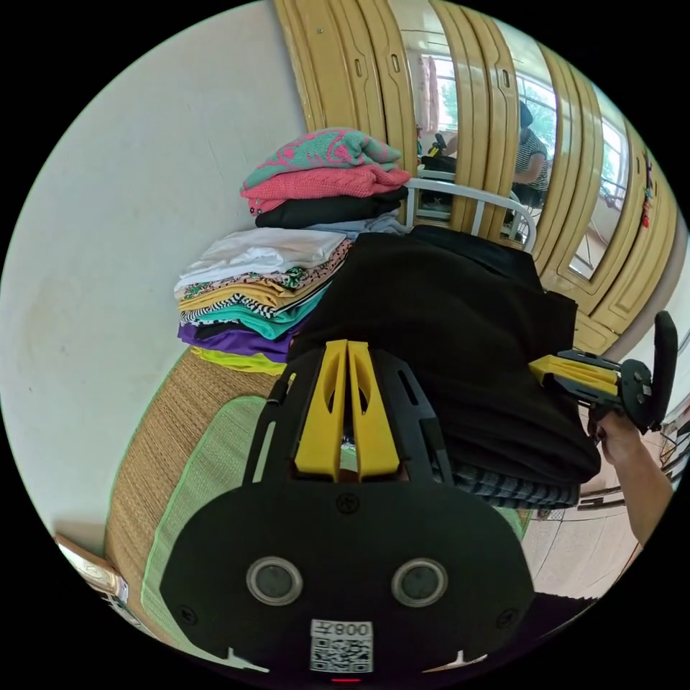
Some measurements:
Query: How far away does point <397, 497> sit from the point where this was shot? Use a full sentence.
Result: From the lens, point <397, 497> is about 49 millimetres away.
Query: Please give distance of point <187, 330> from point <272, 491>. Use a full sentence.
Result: The segment joining point <187, 330> and point <272, 491> has a length of 500 millimetres.
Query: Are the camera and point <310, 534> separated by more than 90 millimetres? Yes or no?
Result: no
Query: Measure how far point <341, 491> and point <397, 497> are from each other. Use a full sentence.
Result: A straight line from point <341, 491> to point <397, 497> would be 16 millimetres long.
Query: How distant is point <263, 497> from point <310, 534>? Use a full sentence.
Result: The direct distance between point <310, 534> and point <263, 497> works out to 18 millimetres.
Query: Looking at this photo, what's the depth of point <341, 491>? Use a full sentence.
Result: The range from the camera to point <341, 491> is 50 millimetres.
